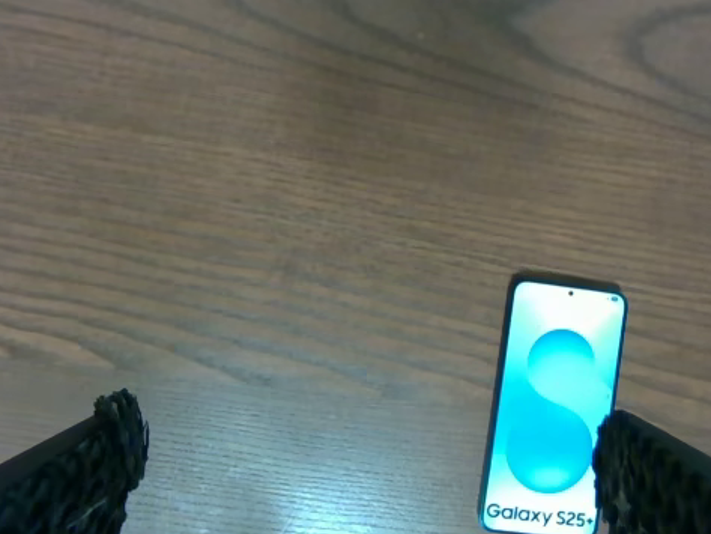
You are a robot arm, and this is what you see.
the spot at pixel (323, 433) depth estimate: 11.8 inches
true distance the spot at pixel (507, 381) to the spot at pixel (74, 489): 10.3 inches
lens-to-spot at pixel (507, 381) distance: 11.8 inches
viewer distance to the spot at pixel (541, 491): 11.7 inches
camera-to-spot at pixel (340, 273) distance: 11.9 inches
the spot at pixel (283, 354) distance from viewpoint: 11.8 inches
